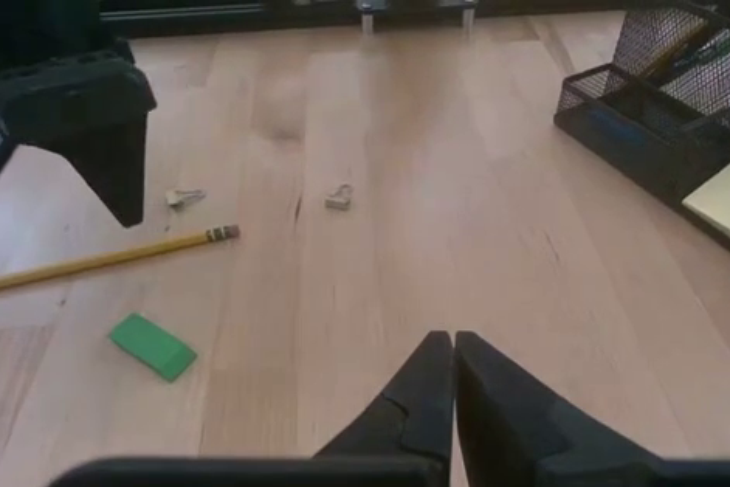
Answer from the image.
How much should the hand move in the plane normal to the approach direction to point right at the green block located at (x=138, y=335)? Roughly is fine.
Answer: left by 16 centimeters, then down by 7 centimeters
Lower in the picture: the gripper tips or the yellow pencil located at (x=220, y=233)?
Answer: the gripper tips
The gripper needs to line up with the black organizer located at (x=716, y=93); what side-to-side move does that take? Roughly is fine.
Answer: right by 21 centimeters
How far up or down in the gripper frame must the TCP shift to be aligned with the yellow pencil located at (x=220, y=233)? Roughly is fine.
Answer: down by 4 centimeters
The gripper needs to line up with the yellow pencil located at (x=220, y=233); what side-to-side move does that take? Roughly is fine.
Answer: left by 13 centimeters
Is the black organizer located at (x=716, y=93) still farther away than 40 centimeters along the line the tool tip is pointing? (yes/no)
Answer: no
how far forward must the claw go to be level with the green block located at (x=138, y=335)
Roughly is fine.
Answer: 15 centimeters
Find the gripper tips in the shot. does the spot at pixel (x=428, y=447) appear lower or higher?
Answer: lower
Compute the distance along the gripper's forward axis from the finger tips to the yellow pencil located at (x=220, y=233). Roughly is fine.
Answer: 22 centimeters
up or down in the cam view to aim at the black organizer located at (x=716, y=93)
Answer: up
